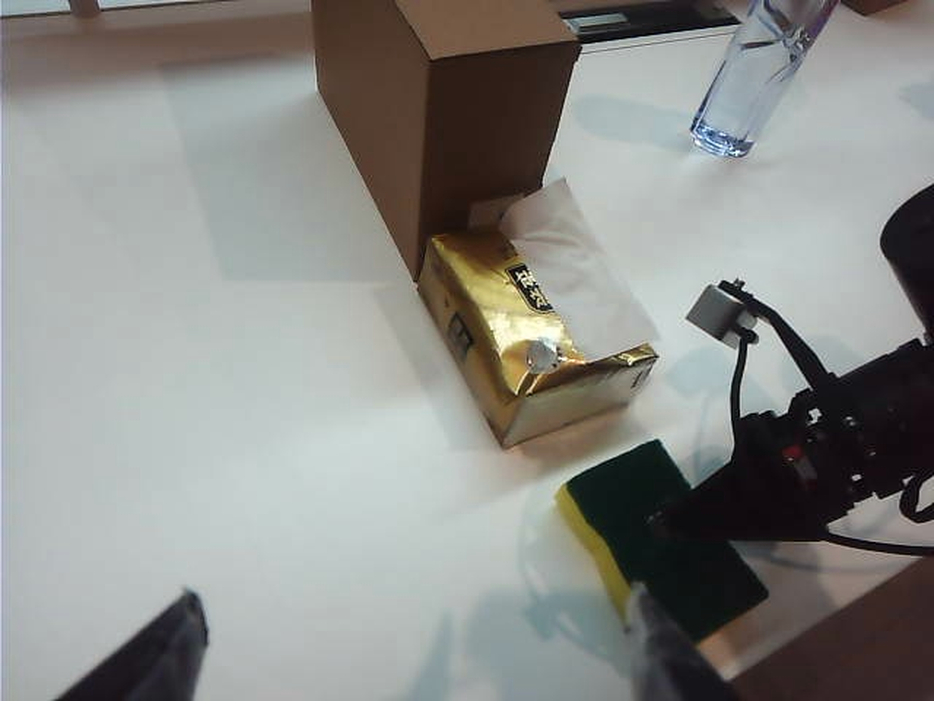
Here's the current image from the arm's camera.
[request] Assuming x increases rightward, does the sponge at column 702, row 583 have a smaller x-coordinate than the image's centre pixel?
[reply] No
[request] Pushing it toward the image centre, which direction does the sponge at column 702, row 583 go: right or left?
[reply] Left
